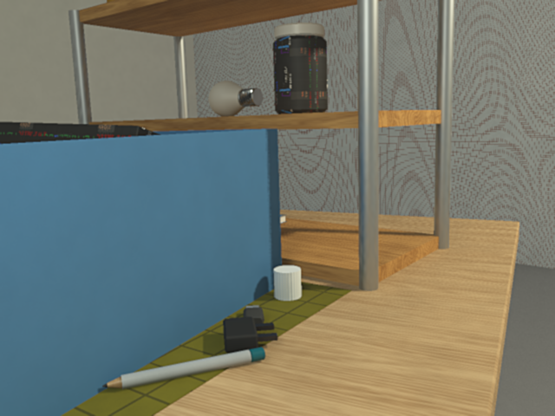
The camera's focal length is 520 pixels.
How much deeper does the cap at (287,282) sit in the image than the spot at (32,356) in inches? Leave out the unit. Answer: 8.4
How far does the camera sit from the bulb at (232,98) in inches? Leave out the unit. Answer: 29.0
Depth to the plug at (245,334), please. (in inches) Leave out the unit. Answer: 16.1
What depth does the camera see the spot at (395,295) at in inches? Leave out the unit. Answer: 20.9
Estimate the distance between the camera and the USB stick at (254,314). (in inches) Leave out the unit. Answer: 18.2
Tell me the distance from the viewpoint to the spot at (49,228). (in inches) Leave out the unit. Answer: 12.4
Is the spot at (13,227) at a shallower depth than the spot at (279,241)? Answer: Yep
